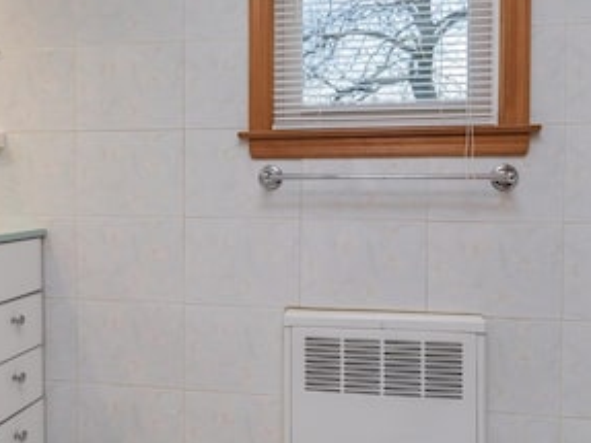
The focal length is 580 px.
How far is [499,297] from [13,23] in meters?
1.72

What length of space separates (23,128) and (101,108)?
28 cm

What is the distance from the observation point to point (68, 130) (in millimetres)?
1820

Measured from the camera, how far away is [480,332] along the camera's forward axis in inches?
63.3

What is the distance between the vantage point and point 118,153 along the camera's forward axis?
1.80 m

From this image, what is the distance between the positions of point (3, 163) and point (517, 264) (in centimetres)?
162

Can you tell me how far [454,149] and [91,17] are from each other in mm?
1180

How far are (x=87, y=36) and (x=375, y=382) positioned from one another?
137cm

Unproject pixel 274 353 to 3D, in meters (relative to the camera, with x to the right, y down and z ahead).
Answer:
(-0.07, 0.40, 1.77)

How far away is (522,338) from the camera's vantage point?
5.51ft

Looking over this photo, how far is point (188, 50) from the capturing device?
1.75m

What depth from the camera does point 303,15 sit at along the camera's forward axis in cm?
173

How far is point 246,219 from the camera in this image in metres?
1.76

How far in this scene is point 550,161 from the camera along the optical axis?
5.37 ft

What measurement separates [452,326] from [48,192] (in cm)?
130

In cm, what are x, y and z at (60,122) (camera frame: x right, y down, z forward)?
(-75, -32, 182)

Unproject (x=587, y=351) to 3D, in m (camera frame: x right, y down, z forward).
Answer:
(0.80, 0.36, 1.66)

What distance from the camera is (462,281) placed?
1684mm
